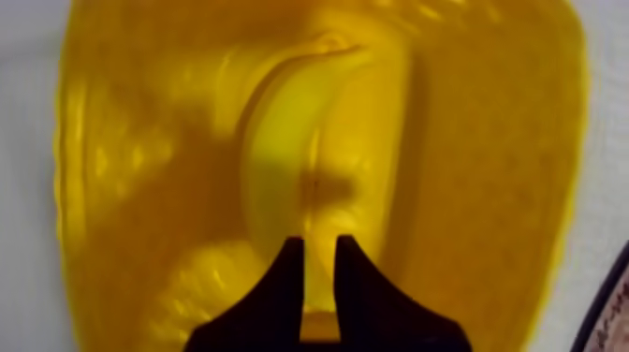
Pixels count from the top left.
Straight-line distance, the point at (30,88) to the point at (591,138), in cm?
44.0
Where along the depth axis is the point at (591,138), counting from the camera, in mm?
221
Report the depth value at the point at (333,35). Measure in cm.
18.7
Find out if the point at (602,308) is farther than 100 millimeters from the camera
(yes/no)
yes
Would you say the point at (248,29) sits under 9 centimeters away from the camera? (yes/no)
no
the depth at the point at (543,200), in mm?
224
